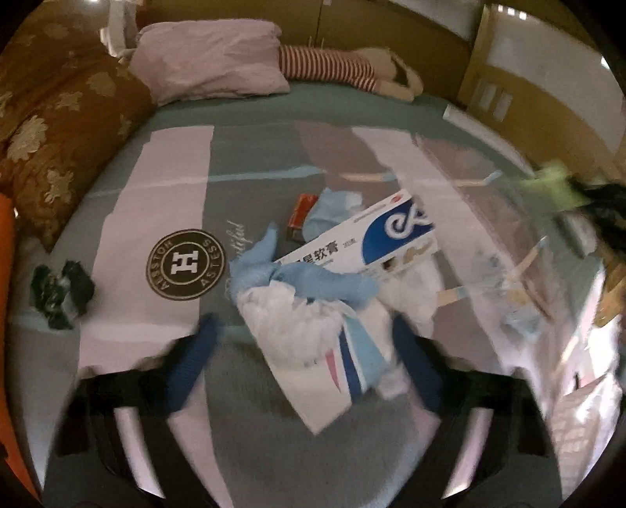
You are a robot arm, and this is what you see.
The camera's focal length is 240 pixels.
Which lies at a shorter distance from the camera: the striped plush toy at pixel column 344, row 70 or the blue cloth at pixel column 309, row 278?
Of the striped plush toy at pixel column 344, row 70 and the blue cloth at pixel column 309, row 278, the camera is closer to the blue cloth.
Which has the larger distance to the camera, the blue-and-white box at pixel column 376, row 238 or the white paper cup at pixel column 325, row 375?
Comparing the blue-and-white box at pixel column 376, row 238 with the white paper cup at pixel column 325, row 375, the object at greater depth is the blue-and-white box.
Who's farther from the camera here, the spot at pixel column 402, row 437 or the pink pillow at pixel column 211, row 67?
Of the spot at pixel column 402, row 437 and the pink pillow at pixel column 211, row 67, the one sitting further away is the pink pillow at pixel column 211, row 67.
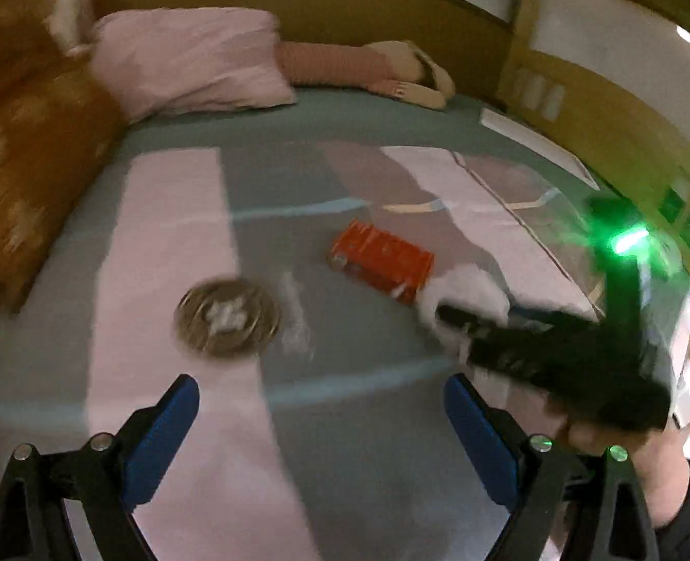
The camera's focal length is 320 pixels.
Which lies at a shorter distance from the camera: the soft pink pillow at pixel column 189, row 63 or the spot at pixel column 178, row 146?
Of the soft pink pillow at pixel column 189, row 63 and the spot at pixel column 178, row 146, the camera is closer to the spot at pixel column 178, row 146.
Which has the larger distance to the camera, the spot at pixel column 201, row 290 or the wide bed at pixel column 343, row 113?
Comparing the spot at pixel column 201, row 290 with the wide bed at pixel column 343, row 113, the object at greater depth is the wide bed at pixel column 343, row 113.
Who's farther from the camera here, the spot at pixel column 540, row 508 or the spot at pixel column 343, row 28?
Of the spot at pixel column 540, row 508 and the spot at pixel column 343, row 28, the one sitting further away is the spot at pixel column 343, row 28.
